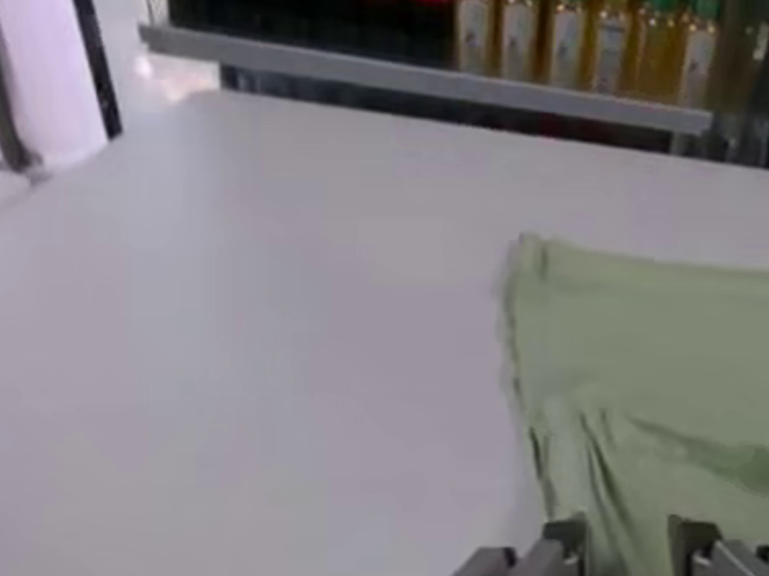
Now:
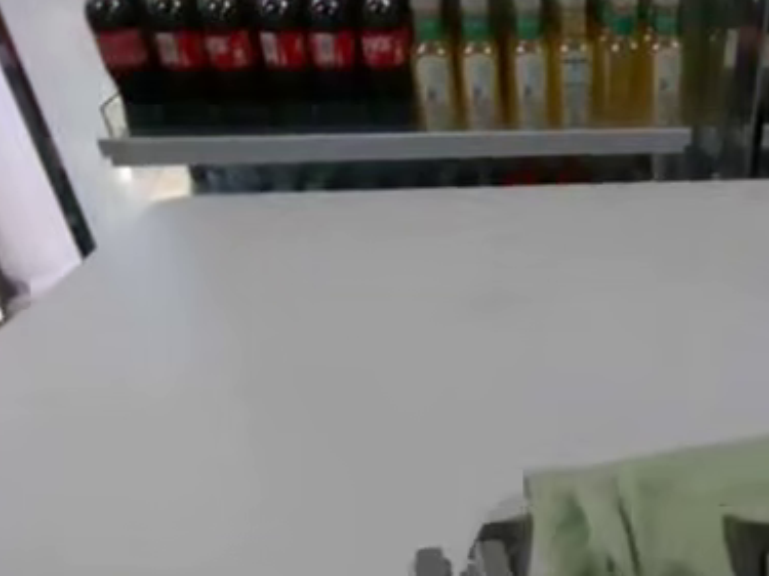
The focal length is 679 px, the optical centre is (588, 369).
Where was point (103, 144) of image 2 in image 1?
[143, 29]
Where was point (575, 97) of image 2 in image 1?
[607, 63]
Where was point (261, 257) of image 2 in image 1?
[289, 158]
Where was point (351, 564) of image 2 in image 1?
[339, 422]
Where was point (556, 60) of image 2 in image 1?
[594, 24]
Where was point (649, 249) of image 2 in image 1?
[646, 212]
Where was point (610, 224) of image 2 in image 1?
[615, 184]
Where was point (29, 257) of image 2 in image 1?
[49, 127]
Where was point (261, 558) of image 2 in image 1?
[262, 405]
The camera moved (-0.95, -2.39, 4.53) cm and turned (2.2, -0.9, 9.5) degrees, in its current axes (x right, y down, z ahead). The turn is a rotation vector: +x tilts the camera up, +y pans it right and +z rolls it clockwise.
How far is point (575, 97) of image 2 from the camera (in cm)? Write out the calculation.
In image 1: (607, 63)
Lens distortion: small
Without the rotation = (607, 63) rotated by (-2.2, 0.9, -9.5) degrees = (569, 94)
Shift in x = 569 - 575 = -6 px, too small to triangulate
Depth by eye: about 105.5 cm
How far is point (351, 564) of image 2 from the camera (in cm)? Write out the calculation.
In image 1: (339, 422)
Lens distortion: small
Without the rotation = (339, 422) rotated by (-2.2, 0.9, -9.5) degrees = (364, 487)
Shift in y = 487 - 564 = -77 px
Pixels from centre = 487 - 369 = 118 px
Depth = (focal length * move down - pixels from centre * move ahead) / shift = (679 * (-2.39) - 118 * 4.53) / (-77) = (-1622.81 - 534.54) / (-77) = -2157.35 / (-77) = 28.0 cm
